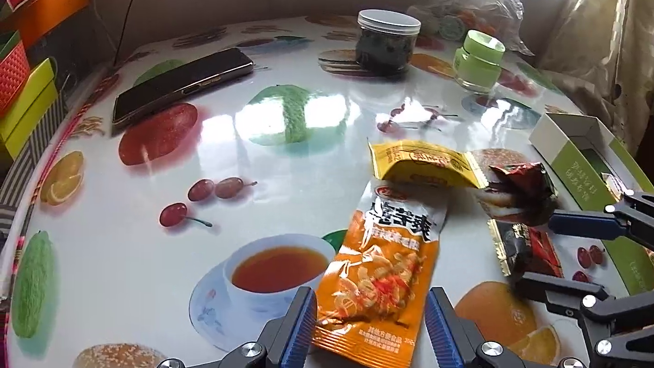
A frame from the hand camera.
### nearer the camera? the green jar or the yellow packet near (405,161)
the yellow packet

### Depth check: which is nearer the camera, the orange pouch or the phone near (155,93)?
the orange pouch

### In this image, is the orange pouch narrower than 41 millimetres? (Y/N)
N

